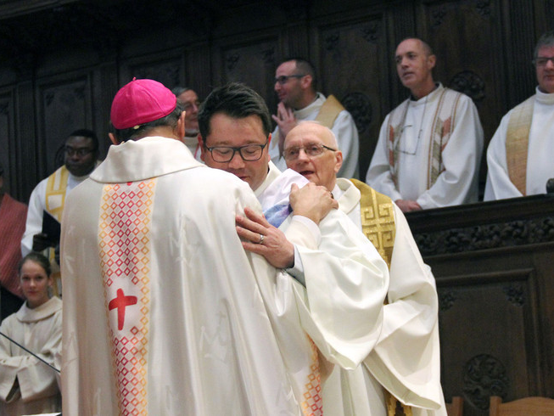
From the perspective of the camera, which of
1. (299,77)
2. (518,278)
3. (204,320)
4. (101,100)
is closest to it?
(204,320)

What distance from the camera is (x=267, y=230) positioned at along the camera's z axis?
308 cm

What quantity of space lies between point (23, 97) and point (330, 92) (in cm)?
349

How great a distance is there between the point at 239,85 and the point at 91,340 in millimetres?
1130

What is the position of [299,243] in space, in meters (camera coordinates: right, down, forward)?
(0.08, 0.12, 3.27)

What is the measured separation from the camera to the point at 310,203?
3.46 metres

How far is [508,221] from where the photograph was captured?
6.04 metres

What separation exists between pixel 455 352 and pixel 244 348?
332 centimetres

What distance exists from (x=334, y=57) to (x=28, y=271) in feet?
11.4

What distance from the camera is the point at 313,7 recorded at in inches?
359

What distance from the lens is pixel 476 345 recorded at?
5951 mm

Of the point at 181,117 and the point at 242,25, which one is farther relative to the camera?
the point at 242,25

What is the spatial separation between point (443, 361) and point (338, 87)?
3.58 metres

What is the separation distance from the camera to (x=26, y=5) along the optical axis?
9418 mm

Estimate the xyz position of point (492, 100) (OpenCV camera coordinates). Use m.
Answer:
(1.84, -0.92, 8.23)

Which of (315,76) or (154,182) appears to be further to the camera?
(315,76)

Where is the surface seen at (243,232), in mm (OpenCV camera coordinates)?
(-106, 76, 3016)

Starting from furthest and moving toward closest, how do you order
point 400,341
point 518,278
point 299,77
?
point 299,77 → point 518,278 → point 400,341

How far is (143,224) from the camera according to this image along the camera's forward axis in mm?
3059

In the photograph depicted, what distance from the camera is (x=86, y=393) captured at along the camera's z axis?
3.12 meters

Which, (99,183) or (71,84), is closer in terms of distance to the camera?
(99,183)

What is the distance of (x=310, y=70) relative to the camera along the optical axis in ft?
27.5

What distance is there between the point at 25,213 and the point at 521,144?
4.54 meters
